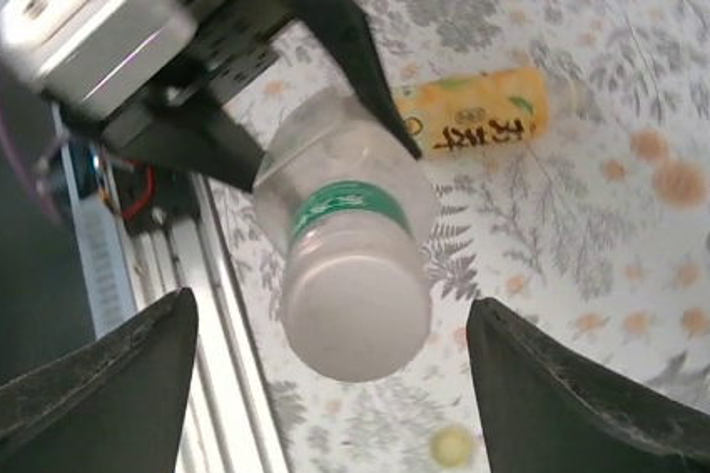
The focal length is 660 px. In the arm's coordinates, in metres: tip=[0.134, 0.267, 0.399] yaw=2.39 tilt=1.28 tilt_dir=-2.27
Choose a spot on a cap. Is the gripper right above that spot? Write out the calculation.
Cap: pixel (353, 301)
Spot straight below the gripper: (349, 339)
Gap right in the image ≈ 0.002 m
Gap up in the image ≈ 0.008 m
Image right, in the arm's axes = (cos(yaw), sin(yaw)) = (cos(2.39), sin(2.39)) = (-0.731, 0.683)
Image up, in the arm's axes = (-sin(yaw), cos(yaw)) = (-0.683, -0.731)
Move = gap right × image right + gap up × image up = 0.002 × (-0.731, 0.683) + 0.008 × (-0.683, -0.731) = (-0.007, -0.004) m
Goal = tip + move = (0.134, 0.267) + (-0.007, -0.004) = (0.127, 0.263) m
Distance to move = √((-0.007)² + (-0.004)²) = 0.008 m
Lined up (within 0.02 m)? 0.008 < 0.02, so yes
